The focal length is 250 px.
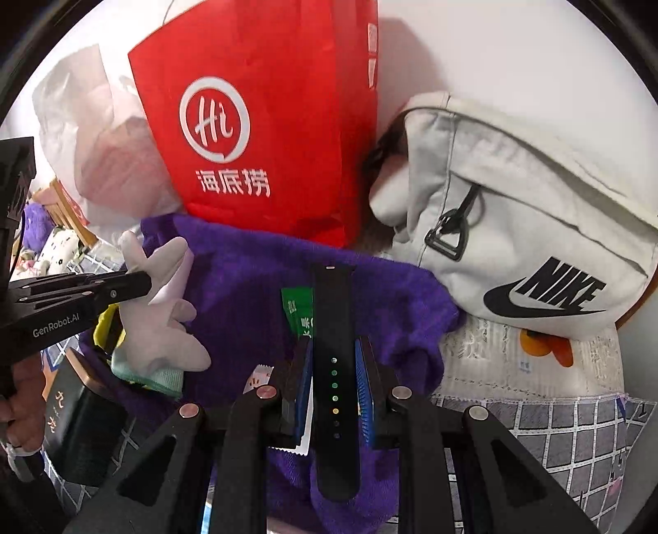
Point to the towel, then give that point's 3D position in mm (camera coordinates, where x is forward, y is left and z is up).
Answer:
(247, 279), at (249, 89, 0)

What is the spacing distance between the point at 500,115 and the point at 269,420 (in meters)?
0.21

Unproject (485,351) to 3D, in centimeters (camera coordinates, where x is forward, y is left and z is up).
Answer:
(19.5, -13.8, -6.5)

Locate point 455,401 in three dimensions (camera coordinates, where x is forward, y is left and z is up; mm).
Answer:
(168, -96, -96)

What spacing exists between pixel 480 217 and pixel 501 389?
0.478 ft

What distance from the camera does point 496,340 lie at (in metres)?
0.20

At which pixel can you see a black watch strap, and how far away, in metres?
(332, 312), 0.128 metres

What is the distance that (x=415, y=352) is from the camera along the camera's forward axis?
167mm

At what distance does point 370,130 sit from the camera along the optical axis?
210 mm

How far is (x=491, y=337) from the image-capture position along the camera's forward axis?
8.00 inches

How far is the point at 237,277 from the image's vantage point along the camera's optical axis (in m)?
0.25

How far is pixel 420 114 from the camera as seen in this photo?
147mm

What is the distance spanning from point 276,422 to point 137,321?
0.15 meters

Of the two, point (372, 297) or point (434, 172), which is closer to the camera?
point (434, 172)

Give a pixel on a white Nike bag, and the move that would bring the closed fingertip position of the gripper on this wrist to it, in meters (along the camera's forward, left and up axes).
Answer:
(514, 230), offset (0.017, -0.128, 0.072)

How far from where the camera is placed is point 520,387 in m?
0.17

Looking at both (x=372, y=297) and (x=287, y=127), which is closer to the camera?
(x=287, y=127)

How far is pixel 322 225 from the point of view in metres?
0.23

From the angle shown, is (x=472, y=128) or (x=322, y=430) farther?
(x=472, y=128)
